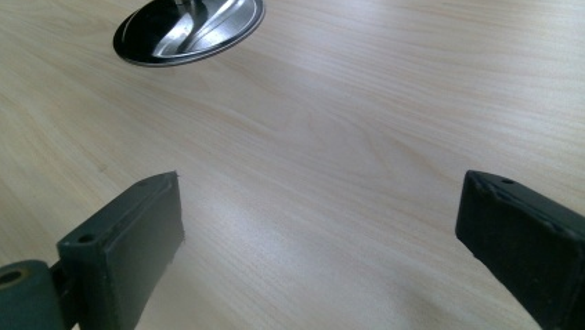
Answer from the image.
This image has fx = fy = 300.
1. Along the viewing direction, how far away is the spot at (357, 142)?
Approximately 17.2 centimeters.
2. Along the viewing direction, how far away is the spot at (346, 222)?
Approximately 14.3 centimeters.
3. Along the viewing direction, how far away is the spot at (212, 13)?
Approximately 27.9 centimeters.
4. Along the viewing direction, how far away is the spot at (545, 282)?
Approximately 6.5 centimeters.
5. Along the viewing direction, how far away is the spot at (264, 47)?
Approximately 24.4 centimeters.
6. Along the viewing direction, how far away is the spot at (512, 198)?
Approximately 7.3 centimeters.
